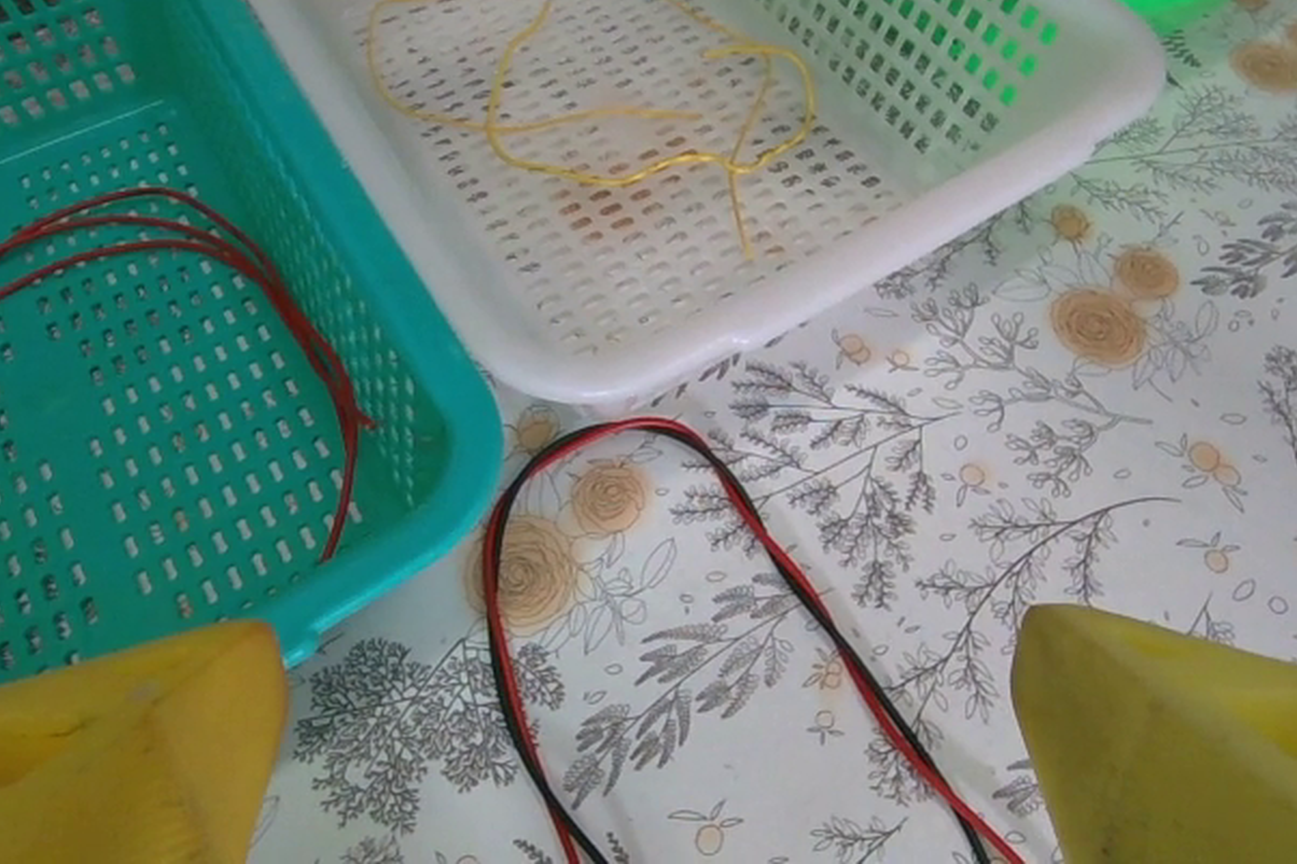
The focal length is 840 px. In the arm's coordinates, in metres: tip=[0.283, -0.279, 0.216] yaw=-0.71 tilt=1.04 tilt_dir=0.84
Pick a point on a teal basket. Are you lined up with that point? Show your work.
Teal basket: pixel (138, 460)
Spot straight below the gripper: (626, 816)
Gap right in the image ≈ -0.183 m
Gap up in the image ≈ 0.117 m
Image right, in the arm's axes = (cos(yaw), sin(yaw)) = (cos(-0.71), sin(-0.71)) = (0.758, -0.652)
Image up, in the arm's axes = (-sin(yaw), cos(yaw)) = (0.652, 0.758)
Move = gap right * image right + gap up * image up = -0.183 * (0.758, -0.652) + 0.117 * (0.652, 0.758) = (-0.062, 0.208) m
Goal = tip + move = (0.283, -0.279) + (-0.062, 0.208) = (0.221, -0.071) m
Distance to move = sqrt((-0.062)^2 + 0.208^2) = 0.217 m
Lined up (within 0.02 m)? 0.217 >= 0.02, so no
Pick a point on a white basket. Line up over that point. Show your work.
White basket: pixel (972, 65)
Spot straight below the gripper: (626, 816)
Gap right in the image ≈ 0.144 m
Gap up in the image ≈ 0.265 m
Image right, in the arm's axes = (cos(yaw), sin(yaw)) = (cos(-0.71), sin(-0.71)) = (0.758, -0.652)
Image up, in the arm's axes = (-sin(yaw), cos(yaw)) = (0.652, 0.758)
Move = gap right * image right + gap up * image up = 0.144 * (0.758, -0.652) + 0.265 * (0.652, 0.758) = (0.282, 0.107) m
Goal = tip + move = (0.283, -0.279) + (0.282, 0.107) = (0.565, -0.172) m
Distance to move = sqrt(0.282^2 + 0.107^2) = 0.302 m
Lined up already (within 0.02 m)? 0.302 >= 0.02, so no
